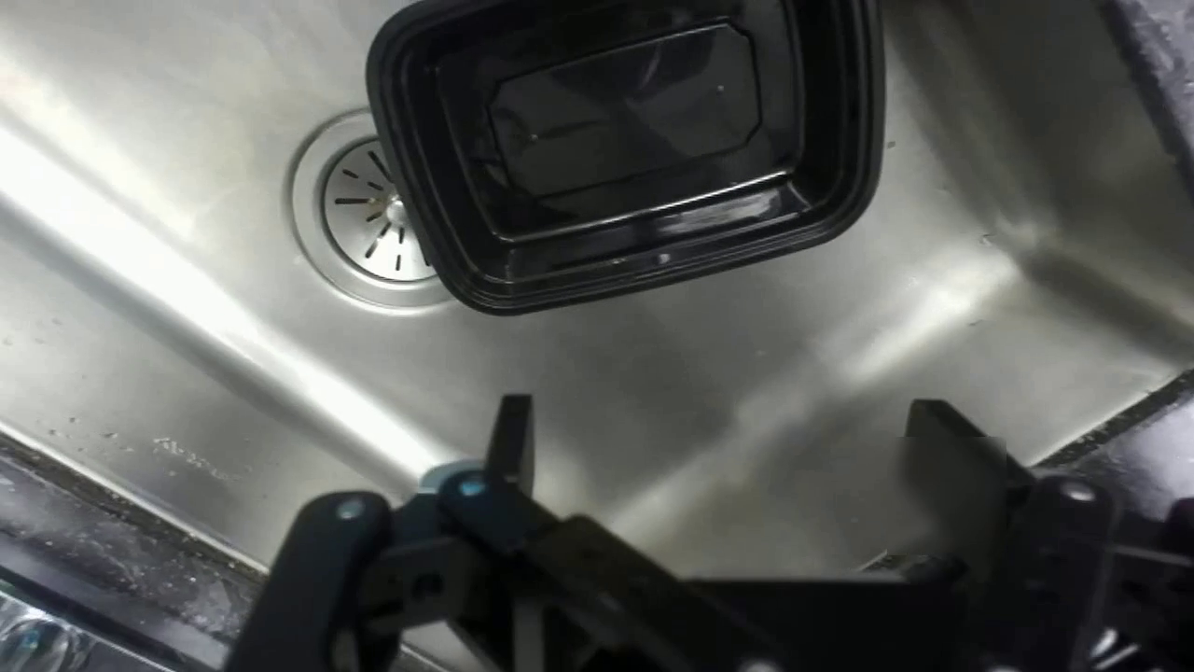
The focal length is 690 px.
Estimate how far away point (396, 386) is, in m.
0.42
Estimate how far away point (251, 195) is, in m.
0.36
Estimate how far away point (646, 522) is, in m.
0.47
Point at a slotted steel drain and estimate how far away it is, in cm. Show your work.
Pixel: (354, 230)
Edge pixels: (316, 136), (391, 306)
Apparent size = √((391 − 316)² + (306 − 136)²) = 186 px
Physical size ≈ 9.9 cm
Depth = focal length × physical size / apparent size = 690 × 9.9 / 186 = 36.7 cm
